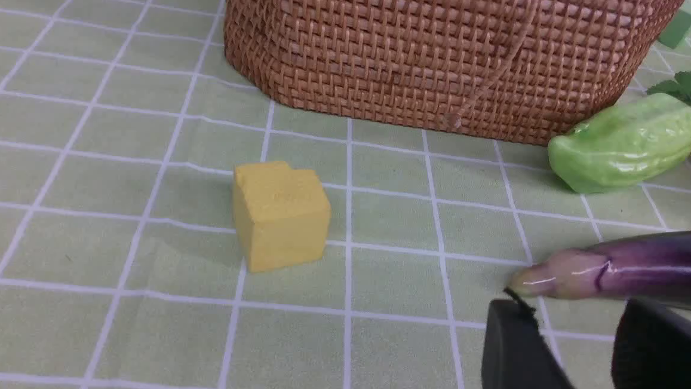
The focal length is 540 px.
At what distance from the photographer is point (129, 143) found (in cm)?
28.1

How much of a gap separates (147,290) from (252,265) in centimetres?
4.3

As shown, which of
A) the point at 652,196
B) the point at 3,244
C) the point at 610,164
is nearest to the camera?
the point at 3,244

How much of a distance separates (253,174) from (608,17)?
0.194m

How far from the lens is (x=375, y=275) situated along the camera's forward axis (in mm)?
256

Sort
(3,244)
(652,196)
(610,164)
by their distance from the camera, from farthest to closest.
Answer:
1. (652,196)
2. (610,164)
3. (3,244)

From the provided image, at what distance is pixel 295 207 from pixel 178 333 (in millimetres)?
67

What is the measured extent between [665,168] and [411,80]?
161mm

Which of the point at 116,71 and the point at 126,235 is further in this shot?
the point at 116,71

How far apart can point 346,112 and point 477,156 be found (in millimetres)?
89

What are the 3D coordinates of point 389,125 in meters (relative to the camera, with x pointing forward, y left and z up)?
(0.340, -0.028, 0.044)

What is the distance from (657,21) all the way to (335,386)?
0.245m

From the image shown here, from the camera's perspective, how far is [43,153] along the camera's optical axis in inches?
10.35

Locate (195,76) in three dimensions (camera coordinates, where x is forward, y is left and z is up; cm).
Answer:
(33.6, 9.2, 7.2)

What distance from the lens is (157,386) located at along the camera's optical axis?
0.196m

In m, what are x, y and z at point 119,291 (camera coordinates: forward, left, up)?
(0.219, 0.090, -0.039)

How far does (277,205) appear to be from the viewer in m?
0.222

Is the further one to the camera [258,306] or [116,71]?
[116,71]

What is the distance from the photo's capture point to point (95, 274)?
22.3cm

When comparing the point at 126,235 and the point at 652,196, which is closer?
the point at 126,235

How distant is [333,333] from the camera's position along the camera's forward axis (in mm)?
228

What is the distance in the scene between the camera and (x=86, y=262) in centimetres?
22.6

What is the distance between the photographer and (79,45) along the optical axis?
331 mm
